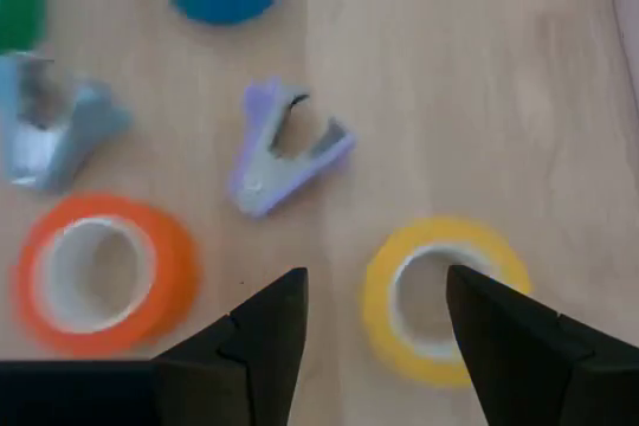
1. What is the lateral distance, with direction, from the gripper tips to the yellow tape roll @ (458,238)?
1.3 inches right
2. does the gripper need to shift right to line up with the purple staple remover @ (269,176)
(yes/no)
no
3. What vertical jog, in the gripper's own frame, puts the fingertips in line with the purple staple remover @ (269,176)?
0.6 inches up
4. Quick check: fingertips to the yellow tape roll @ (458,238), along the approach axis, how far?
approximately 1.5 inches
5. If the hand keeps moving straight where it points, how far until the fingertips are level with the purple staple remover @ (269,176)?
approximately 2.3 inches
